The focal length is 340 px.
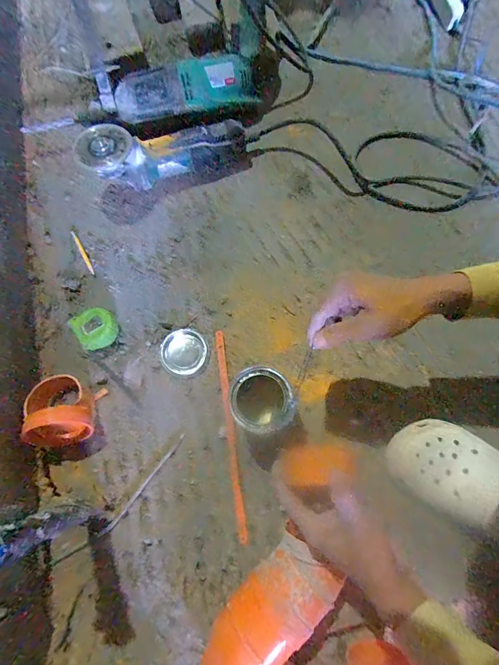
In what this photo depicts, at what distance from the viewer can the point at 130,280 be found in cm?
59.9

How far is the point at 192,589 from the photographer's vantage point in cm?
47.1

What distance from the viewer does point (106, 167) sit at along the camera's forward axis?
0.593 meters

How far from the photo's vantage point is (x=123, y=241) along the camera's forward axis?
0.613m

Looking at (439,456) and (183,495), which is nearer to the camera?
(439,456)

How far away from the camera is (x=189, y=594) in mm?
470

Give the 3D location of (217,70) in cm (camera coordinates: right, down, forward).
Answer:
(-5.8, -48.0, 63.1)

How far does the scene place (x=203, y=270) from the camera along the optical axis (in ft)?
2.035

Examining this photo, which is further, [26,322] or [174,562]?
[26,322]

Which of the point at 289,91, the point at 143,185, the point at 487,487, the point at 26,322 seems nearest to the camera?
the point at 487,487

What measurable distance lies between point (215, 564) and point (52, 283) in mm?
501

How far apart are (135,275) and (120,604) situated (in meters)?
0.490

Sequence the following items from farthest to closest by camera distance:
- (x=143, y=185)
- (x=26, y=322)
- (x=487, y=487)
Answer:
(x=143, y=185) → (x=26, y=322) → (x=487, y=487)

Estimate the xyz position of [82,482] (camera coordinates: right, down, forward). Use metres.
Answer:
(-0.250, 0.225, 0.517)

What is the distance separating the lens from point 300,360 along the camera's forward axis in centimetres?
55.1

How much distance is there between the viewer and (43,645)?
442 millimetres

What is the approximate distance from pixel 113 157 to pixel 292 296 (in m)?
0.388

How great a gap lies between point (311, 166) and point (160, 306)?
0.372 m

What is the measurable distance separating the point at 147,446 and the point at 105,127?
1.717 feet

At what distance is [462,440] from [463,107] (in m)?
0.624

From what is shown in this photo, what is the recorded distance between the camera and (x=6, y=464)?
495 millimetres

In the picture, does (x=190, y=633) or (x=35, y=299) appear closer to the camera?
(x=190, y=633)

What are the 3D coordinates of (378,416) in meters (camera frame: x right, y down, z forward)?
(0.196, 0.127, 0.524)
